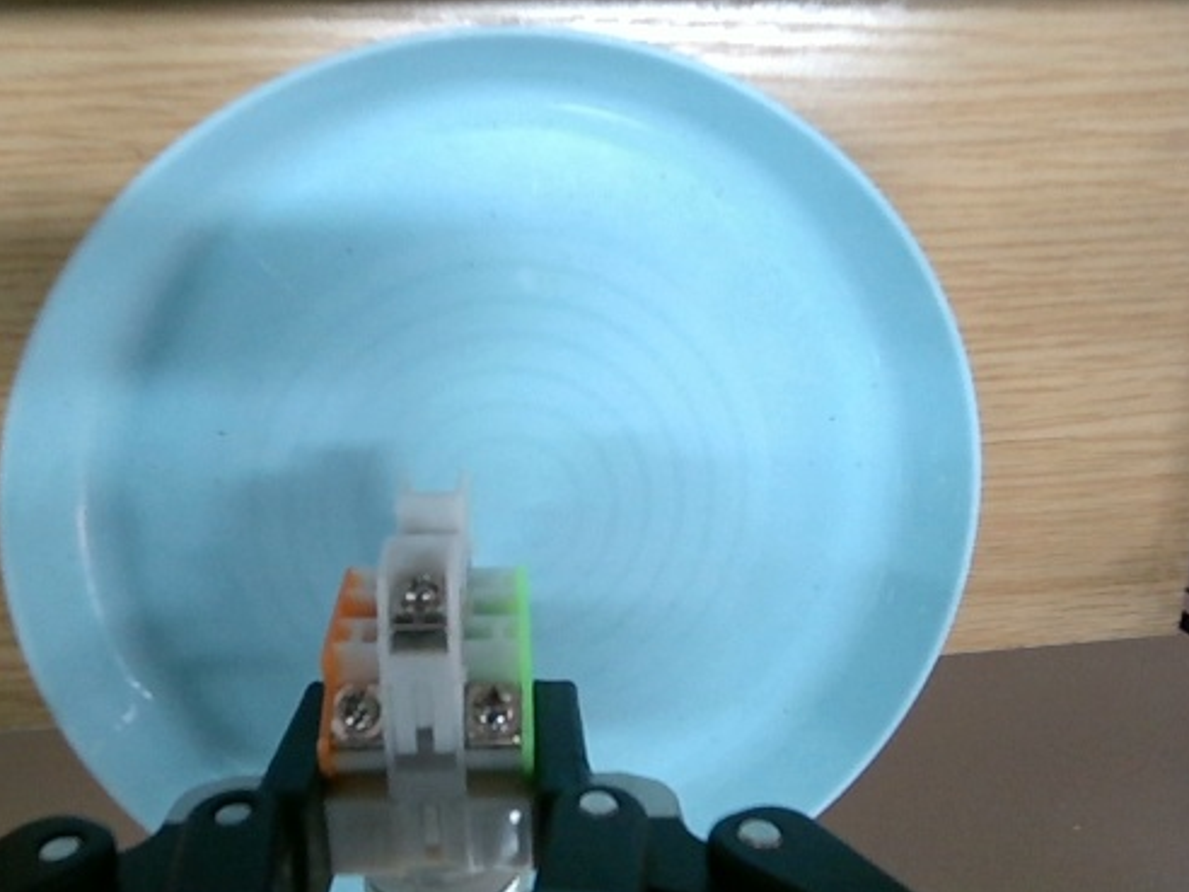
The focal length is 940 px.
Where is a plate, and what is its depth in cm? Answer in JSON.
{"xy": [518, 351], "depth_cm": 18.3}
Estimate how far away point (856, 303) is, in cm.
18.2
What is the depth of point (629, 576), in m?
0.197
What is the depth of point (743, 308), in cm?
18.4
